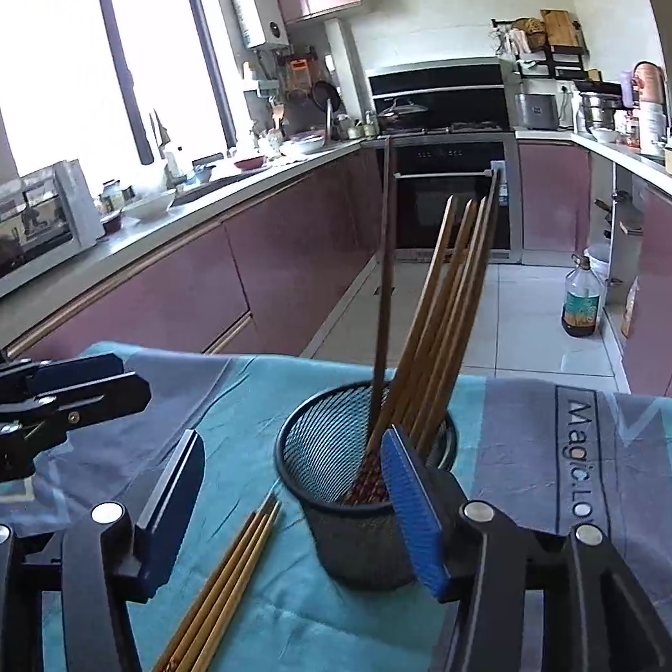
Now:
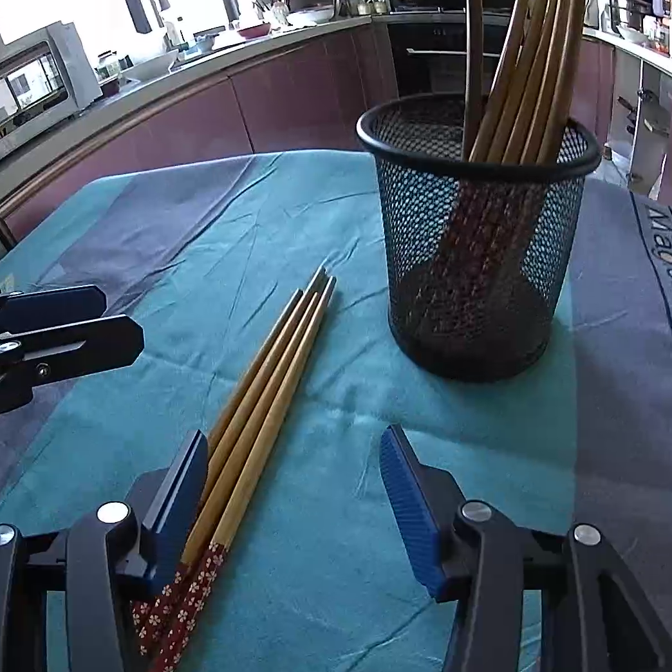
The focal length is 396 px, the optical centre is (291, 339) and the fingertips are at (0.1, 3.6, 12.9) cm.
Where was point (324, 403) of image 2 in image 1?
[264, 600]
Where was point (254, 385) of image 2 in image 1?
[217, 583]
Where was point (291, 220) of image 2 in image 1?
[255, 436]
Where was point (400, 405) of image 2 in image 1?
[314, 605]
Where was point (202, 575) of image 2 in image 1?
out of view
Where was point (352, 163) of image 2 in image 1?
[311, 376]
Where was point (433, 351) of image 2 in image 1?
[343, 563]
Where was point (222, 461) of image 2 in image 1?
[194, 633]
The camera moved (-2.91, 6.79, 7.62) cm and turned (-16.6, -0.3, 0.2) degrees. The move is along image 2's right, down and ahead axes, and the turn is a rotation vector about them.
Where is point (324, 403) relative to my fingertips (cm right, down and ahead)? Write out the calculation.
In image 1: (264, 600)
Lens distortion: too large to triangulate
Depth by eye ≈ 16.4 cm
Right of the camera = (x - centre x) · depth / focal length = (324 - 291) · 16.4 / 396 = 1.4 cm
Down from the camera = (y - centre y) · depth / focal length = (403 - 339) · 16.4 / 396 = 2.7 cm
From the fingertips = (right, down, depth) - fingertips = (1.4, 2.7, 16.4) - (0.1, 3.6, 12.9) = (1.3, -0.9, 3.5) cm
Is that point where the fingertips would close? no
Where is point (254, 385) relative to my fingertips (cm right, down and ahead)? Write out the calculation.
In image 1: (217, 583)
Lens distortion: too large to triangulate
Depth by eye ≈ 17.3 cm
Right of the camera = (x - centre x) · depth / focal length = (254 - 291) · 17.3 / 396 = -1.6 cm
Down from the camera = (y - centre y) · depth / focal length = (385 - 339) · 17.3 / 396 = 2.0 cm
From the fingertips = (right, down, depth) - fingertips = (-1.6, 2.0, 17.3) - (0.1, 3.6, 12.9) = (-1.7, -1.6, 4.4) cm
Is that point where the fingertips would close? no
